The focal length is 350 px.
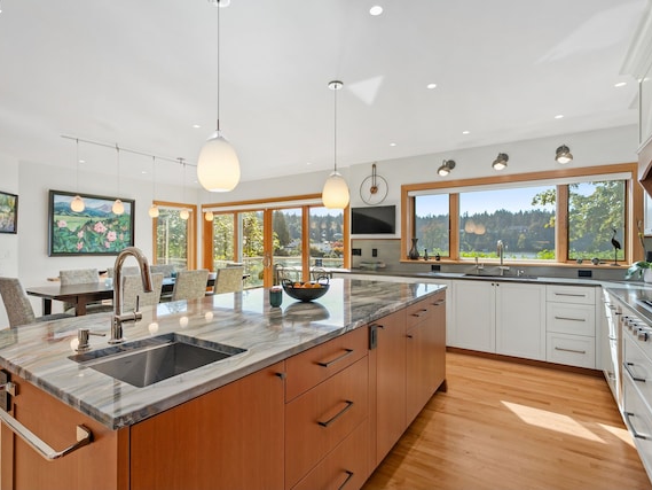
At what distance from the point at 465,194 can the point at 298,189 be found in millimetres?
2920

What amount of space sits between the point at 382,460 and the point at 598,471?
1.25 meters

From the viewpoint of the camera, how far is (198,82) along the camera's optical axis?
8.88ft

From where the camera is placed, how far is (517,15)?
1.98 meters

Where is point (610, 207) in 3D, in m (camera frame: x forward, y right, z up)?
(4.03, 3.15, 0.42)

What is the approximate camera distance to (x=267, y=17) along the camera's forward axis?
6.43 feet

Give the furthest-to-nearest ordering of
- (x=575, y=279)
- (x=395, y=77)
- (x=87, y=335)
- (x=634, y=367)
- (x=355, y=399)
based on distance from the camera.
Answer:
1. (x=575, y=279)
2. (x=395, y=77)
3. (x=634, y=367)
4. (x=355, y=399)
5. (x=87, y=335)

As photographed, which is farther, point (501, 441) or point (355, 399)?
point (501, 441)

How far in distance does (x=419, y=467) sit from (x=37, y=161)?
638 centimetres

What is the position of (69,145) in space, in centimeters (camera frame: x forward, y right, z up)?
(441, -326, 126)

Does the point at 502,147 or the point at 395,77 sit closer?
the point at 395,77

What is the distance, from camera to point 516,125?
12.5 ft

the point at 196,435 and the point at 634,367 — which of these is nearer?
the point at 196,435

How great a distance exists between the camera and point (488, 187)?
15.1 feet

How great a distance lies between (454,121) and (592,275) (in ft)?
7.51

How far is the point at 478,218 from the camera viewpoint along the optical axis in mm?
4798

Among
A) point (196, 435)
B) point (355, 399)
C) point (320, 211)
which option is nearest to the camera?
point (196, 435)

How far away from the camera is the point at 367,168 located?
5.49 meters

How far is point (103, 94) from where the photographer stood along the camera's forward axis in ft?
9.58

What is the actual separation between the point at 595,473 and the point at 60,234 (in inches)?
275

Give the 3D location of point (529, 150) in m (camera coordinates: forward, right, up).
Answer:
(4.30, 2.43, 1.12)

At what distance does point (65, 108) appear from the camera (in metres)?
3.21

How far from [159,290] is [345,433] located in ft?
10.1
